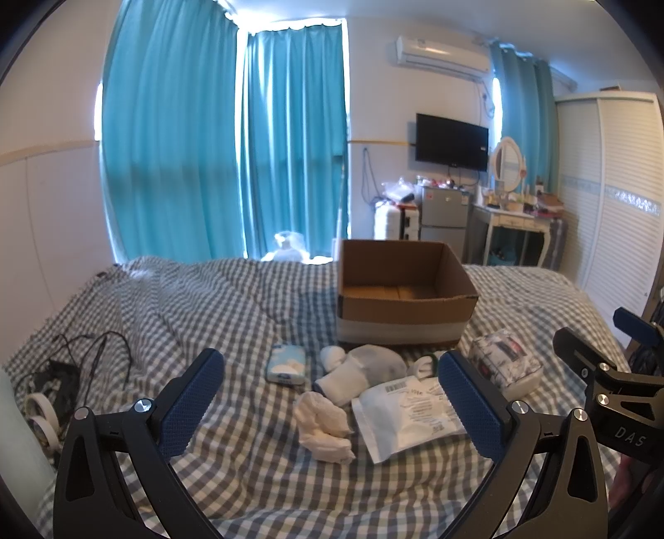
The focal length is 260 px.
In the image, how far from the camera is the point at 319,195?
7.261 ft

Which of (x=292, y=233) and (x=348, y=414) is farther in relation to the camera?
(x=292, y=233)

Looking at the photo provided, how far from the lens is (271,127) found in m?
1.947

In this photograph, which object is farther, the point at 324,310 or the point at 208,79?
the point at 208,79

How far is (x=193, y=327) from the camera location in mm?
395

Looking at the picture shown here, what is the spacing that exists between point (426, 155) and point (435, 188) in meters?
0.404

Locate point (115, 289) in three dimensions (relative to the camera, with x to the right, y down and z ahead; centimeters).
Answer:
(-61.2, 3.0, 54.3)

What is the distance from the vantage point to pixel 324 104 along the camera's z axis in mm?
1855

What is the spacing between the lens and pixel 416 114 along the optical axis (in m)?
1.715

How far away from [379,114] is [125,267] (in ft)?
6.859

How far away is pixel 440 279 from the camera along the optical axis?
50.9 cm

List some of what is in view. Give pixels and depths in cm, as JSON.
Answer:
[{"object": "small blue tissue pack", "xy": [286, 362], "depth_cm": 35.2}, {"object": "floral tissue pack", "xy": [504, 360], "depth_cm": 30.2}, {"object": "white plastic pouch", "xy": [408, 414], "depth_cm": 24.5}]

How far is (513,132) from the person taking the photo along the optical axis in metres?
1.639

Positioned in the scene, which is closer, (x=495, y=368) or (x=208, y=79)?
(x=495, y=368)

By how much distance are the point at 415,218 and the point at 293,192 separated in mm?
1089

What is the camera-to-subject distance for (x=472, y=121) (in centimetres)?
171.1

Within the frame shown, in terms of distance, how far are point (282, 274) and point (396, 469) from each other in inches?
19.70

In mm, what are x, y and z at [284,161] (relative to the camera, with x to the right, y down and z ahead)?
(-394, -1043, 2091)
